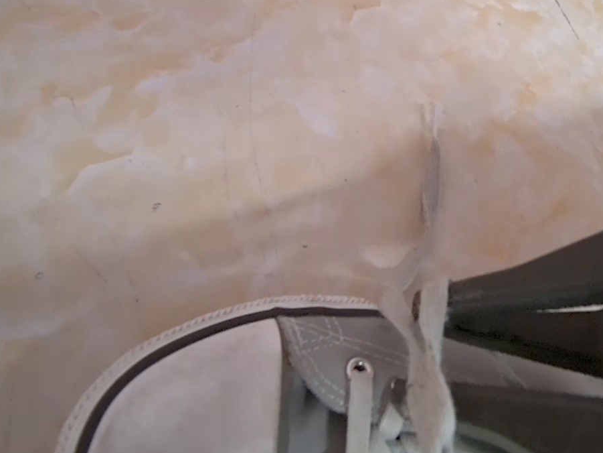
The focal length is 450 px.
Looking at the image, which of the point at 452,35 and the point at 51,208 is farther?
the point at 452,35

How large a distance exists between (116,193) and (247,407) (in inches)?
3.93

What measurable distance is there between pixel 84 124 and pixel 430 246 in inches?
5.90

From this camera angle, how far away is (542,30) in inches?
11.05

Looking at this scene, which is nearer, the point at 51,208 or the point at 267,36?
the point at 51,208

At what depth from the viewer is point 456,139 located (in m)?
0.24

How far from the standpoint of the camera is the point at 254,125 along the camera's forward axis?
0.718ft

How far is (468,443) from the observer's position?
0.11 meters

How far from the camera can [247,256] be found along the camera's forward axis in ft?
0.66

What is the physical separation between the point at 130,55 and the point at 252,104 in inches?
1.97

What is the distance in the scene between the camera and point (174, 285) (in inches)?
7.55

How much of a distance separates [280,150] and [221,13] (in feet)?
0.23

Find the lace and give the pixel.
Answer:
(429, 364)

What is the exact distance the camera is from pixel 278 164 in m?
0.21

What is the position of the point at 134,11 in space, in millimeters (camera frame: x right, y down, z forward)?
(-67, -87, 225)

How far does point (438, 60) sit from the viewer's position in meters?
0.25

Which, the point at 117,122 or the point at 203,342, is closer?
the point at 203,342

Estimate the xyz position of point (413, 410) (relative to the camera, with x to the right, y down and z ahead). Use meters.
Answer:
(0.030, 0.046, 0.116)
